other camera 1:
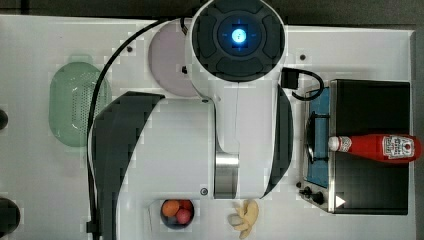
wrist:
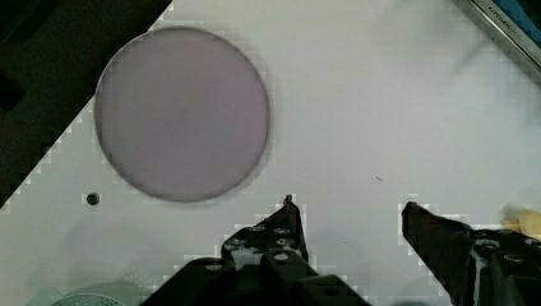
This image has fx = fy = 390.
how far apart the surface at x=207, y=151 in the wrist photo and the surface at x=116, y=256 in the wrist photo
About 19.0 centimeters.

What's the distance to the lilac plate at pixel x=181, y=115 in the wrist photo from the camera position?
51.0 centimeters.

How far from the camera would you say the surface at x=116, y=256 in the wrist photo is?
It's about 53.4 centimeters away.

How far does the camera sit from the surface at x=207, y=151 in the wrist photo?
The surface at x=207, y=151 in the wrist photo sits about 51.6 centimeters away.

